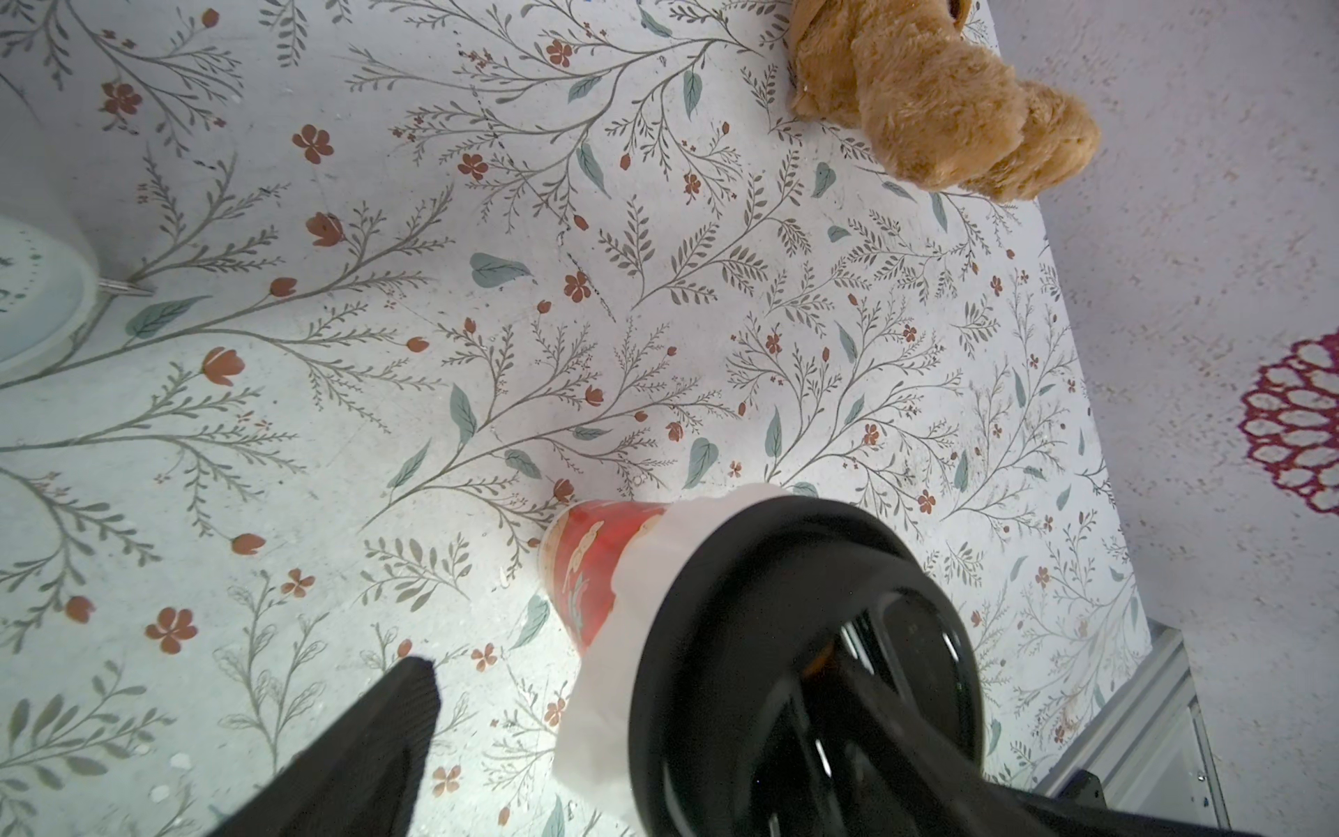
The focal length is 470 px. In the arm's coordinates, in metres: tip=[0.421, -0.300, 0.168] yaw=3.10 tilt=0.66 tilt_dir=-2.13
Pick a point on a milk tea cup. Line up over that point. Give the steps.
Milk tea cup: at (587, 573)
Where the gripper would land: (636, 679)
Gap right in the image: about 0.013 m, ignoring height (the point only appears left of the landing spot because of the viewpoint)
Gap up in the image: about 0.001 m
Image right, in the arm's axes = (cos(yaw), sin(yaw)) = (cos(3.10), sin(3.10)) = (-0.999, 0.042)
Image up, in the arm's axes = (-sin(yaw), cos(yaw)) = (-0.042, -0.999)
Move = gap right * image right + gap up * image up = 0.013 * (-0.999, 0.042) + 0.001 * (-0.042, -0.999) = (-0.013, 0.000) m
Target = tip + move = (0.421, -0.300) + (-0.013, 0.000) = (0.408, -0.300) m
Distance to move = sqrt((-0.013)^2 + 0.000^2) = 0.013 m
Already lined up (within 0.02 m)? 0.013 < 0.02, so yes
